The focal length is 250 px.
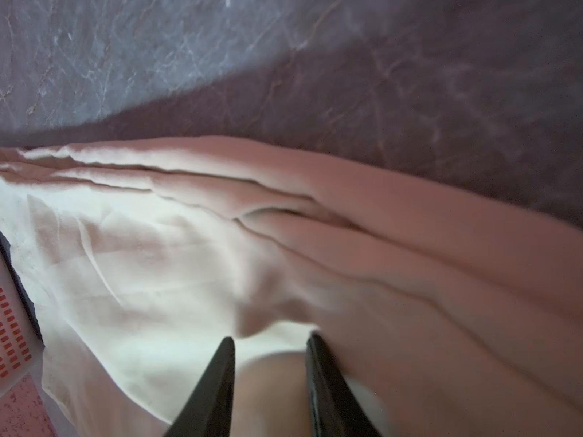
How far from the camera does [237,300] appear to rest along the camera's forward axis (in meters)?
0.103

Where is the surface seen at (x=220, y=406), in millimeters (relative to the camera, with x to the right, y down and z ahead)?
(-21, 51, 71)

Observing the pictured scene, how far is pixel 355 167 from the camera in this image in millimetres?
73

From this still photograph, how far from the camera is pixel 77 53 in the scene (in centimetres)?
12.1

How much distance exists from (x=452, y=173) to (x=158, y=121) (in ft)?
0.368

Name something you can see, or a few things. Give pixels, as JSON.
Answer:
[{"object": "beige shorts", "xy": [148, 265]}]

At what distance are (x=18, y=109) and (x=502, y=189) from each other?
29.9 cm

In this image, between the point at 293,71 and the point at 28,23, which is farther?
the point at 28,23

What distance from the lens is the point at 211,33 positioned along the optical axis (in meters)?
0.083

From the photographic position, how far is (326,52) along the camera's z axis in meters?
0.069

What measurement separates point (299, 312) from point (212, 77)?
8.7cm

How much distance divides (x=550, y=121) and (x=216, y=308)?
11.8 centimetres

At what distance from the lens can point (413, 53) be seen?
0.202 ft

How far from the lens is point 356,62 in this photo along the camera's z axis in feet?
0.220

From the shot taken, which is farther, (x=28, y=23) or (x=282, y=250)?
(x=28, y=23)

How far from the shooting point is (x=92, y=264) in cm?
13.3

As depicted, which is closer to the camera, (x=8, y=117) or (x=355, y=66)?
(x=355, y=66)

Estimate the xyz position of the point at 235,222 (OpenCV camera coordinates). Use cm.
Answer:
(-2.2, 0.1, 9.1)
